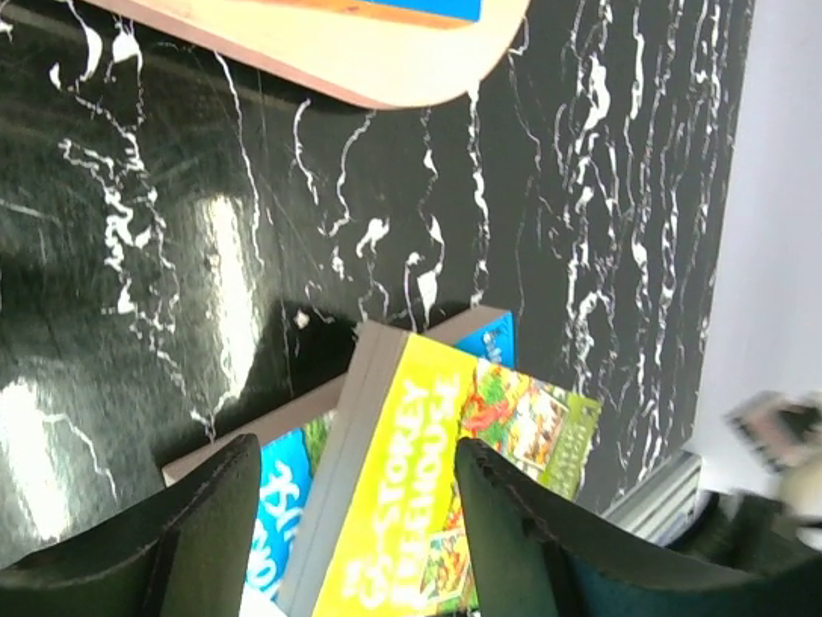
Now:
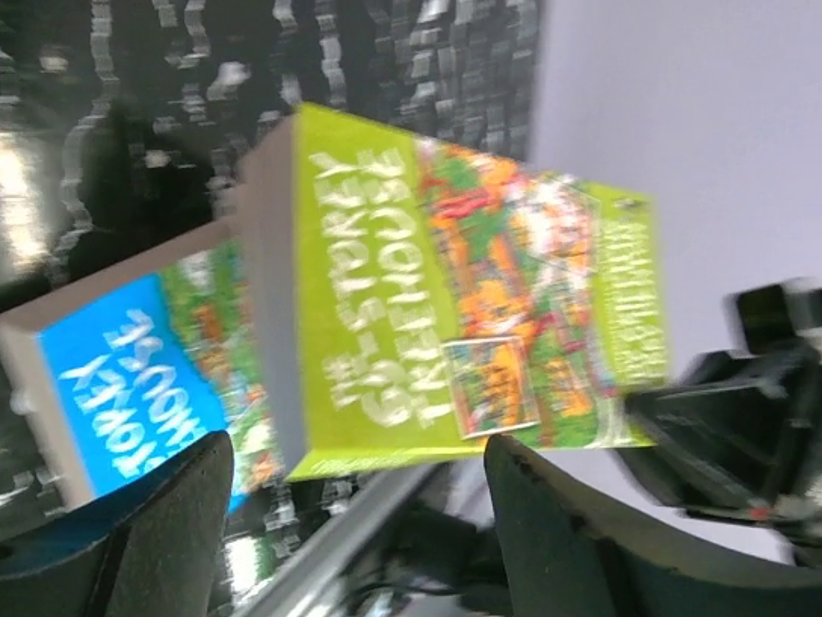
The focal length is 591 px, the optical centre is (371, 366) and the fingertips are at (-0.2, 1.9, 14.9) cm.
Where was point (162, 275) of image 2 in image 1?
[308, 428]
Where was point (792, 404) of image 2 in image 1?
out of view
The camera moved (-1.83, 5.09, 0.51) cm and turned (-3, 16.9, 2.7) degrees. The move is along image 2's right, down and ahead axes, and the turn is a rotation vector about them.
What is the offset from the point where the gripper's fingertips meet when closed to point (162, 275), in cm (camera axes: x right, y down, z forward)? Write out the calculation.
Match in image 1: (308, 428)
Lens distortion: small
With the camera's turn undone = (308, 428) rotated by (3, -16.9, -2.7) degrees = (124, 408)
Shift in y = 408 - 275 = 133 px
Pixels from centre = 408 - 366 = 42 px
Depth = (focal length · move down - pixels from centre · move ahead) / shift = (591 · 5.09 - 42 · 0.51) / 133 = (3008.19 - 21.42) / 133 = 2986.77 / 133 = 22.5 cm
Right of the camera = (x - centre x) · depth / focal length = (162 - 371) · 22.5 / 591 = -8.0 cm
Down from the camera = (y - centre y) · depth / focal length = (275 - 366) · 22.5 / 591 = -3.5 cm
From the fingertips = (right, down, depth) - fingertips = (-8.0, -3.5, 22.5) - (-0.2, 1.9, 14.9) = (-7.8, -5.4, 7.6) cm
Between the fingers? no
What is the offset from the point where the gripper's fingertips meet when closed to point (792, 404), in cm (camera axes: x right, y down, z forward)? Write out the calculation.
Match in image 1: out of view, so can't triangulate
Depth ≈ 29.0 cm
Right of the camera ≈ 21.0 cm
Down from the camera ≈ 1.9 cm
From the fingertips = (right, down, depth) - fingertips = (21.0, 1.9, 29.0) - (-0.2, 1.9, 14.9) = (21.2, 0.0, 14.1) cm
Between the fingers? no
